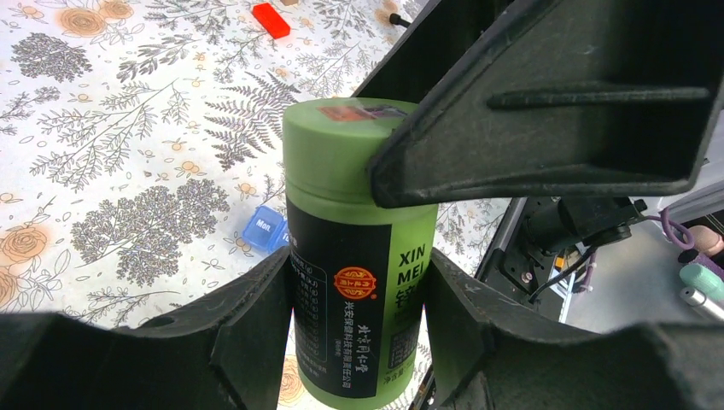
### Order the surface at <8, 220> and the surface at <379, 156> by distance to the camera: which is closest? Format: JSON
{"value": "surface at <379, 156>"}

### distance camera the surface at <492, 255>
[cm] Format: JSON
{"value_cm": 48.6}

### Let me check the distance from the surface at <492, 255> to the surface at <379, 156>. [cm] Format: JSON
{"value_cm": 43.8}

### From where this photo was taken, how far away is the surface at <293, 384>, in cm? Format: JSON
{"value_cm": 32.5}

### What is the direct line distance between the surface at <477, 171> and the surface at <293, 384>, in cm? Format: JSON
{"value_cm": 30.2}

